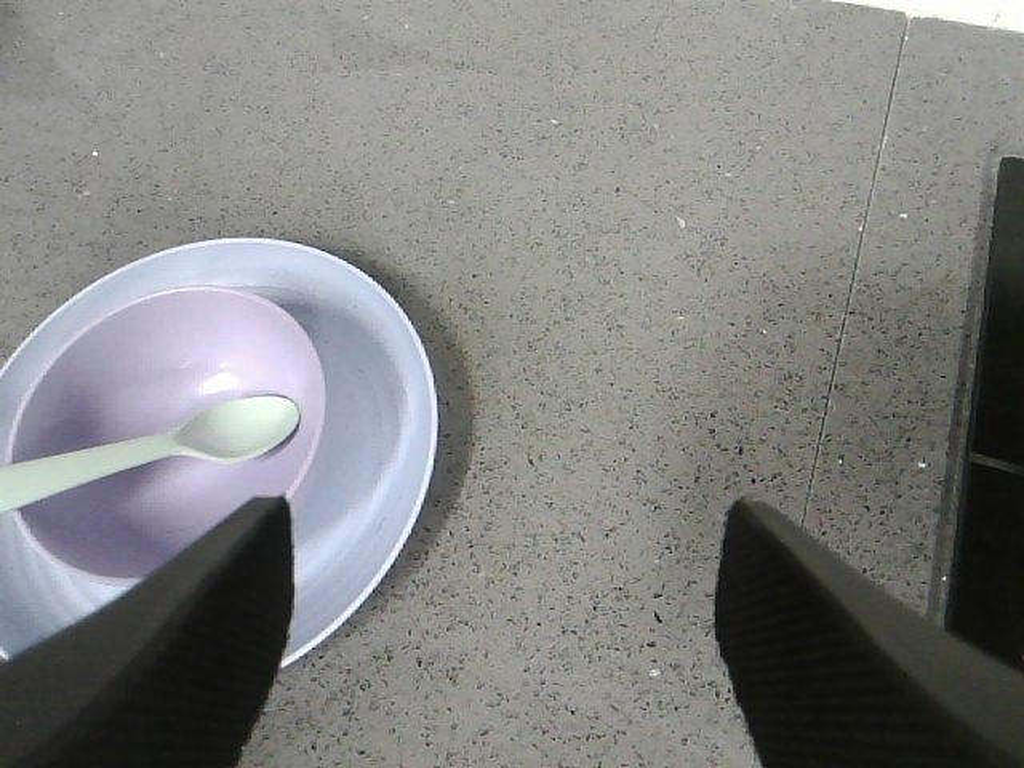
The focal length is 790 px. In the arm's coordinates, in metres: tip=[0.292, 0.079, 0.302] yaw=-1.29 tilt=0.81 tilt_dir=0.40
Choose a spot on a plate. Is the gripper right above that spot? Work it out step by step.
Plate: at (384, 400)
Where the gripper would land: (565, 666)
Offset right in the image ≈ -0.083 m
Offset up in the image ≈ 0.116 m
Image right, in the arm's axes = (cos(yaw), sin(yaw)) = (cos(-1.29), sin(-1.29)) = (0.277, -0.961)
Image up, in the arm's axes = (-sin(yaw), cos(yaw)) = (0.961, 0.277)
Move = offset right × image right + offset up × image up = -0.083 × (0.277, -0.961) + 0.116 × (0.961, 0.277) = (0.088, 0.112) m
New position = tip + move = (0.292, 0.079) + (0.088, 0.112) = (0.380, 0.191) m
Length of the move = √(0.088² + 0.112²) = 0.142 m
Lined up (within 0.02 m)? 0.142 ≥ 0.02, so no
